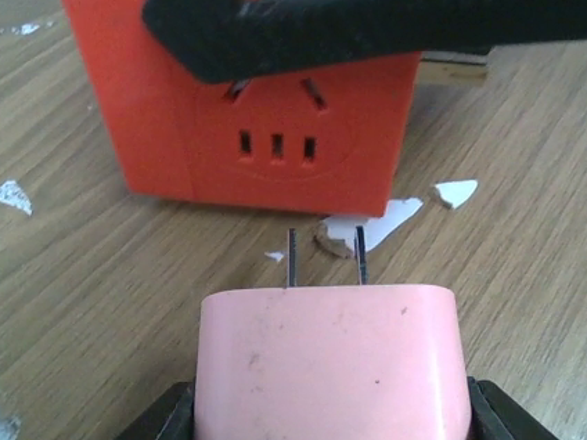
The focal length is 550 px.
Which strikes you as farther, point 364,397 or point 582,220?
point 582,220

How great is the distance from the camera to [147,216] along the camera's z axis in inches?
5.29

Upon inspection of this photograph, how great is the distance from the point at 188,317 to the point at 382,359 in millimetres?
57

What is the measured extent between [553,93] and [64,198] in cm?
13.8

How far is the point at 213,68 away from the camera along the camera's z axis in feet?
0.28

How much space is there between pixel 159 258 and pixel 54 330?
2.7 cm

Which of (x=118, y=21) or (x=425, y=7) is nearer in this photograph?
(x=425, y=7)

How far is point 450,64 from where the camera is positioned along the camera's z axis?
0.12 meters

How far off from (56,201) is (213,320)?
0.07 metres

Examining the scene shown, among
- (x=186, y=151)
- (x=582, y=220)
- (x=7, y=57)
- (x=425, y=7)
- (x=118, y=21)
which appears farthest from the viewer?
(x=7, y=57)

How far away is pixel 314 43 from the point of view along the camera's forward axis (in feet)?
0.25

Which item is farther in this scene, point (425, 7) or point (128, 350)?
point (128, 350)

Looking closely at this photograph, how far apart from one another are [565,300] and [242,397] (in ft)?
0.28

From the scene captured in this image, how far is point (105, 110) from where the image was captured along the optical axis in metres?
0.11

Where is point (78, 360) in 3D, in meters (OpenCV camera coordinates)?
(-0.045, 0.029, 0.117)

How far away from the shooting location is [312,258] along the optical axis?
0.13m

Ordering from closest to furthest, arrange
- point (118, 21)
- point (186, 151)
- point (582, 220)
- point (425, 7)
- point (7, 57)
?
point (425, 7) < point (118, 21) < point (186, 151) < point (582, 220) < point (7, 57)

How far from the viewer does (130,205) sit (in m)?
0.14

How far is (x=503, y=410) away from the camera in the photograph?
74mm

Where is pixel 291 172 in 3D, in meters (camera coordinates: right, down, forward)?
(0.000, -0.010, 0.114)

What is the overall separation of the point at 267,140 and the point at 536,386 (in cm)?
7.7

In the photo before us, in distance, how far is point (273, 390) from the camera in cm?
7.6

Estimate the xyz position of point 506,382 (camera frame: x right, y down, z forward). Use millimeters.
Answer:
(46, 35, 113)
